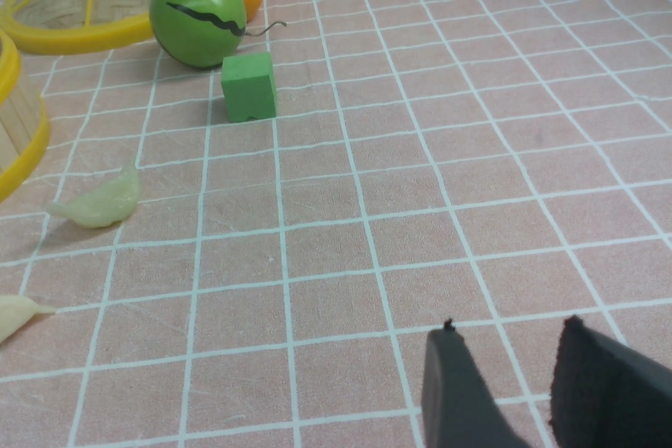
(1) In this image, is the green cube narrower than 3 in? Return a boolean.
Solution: true
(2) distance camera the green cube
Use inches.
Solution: The green cube sits 15.6 in from the camera.
